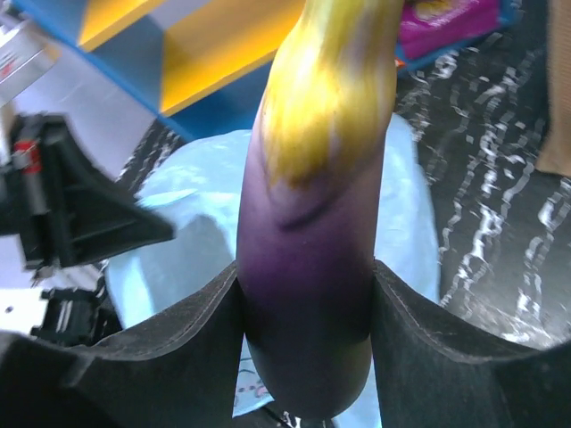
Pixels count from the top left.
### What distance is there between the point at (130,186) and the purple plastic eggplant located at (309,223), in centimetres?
76.1 cm

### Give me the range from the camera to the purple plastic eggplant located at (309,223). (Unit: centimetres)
9.8 cm

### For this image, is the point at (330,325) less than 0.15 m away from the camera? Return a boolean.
true

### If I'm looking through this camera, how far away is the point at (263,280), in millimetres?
106 mm

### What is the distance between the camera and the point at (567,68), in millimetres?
294 mm

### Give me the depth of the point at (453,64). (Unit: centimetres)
53.2 cm

